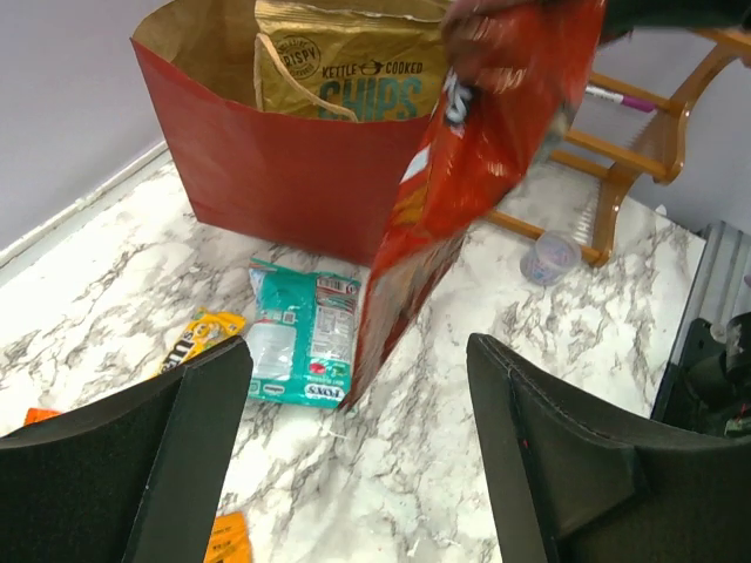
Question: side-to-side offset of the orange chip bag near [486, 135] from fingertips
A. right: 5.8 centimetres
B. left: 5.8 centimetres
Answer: A

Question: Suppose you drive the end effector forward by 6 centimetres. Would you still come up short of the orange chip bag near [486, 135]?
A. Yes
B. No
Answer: A

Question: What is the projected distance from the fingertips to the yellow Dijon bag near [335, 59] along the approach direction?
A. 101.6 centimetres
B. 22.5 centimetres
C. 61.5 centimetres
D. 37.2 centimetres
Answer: D

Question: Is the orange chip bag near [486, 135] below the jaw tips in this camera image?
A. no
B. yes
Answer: A

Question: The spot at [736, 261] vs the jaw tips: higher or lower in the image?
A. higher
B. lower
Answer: A

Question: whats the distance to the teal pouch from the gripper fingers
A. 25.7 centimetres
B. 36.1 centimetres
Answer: B

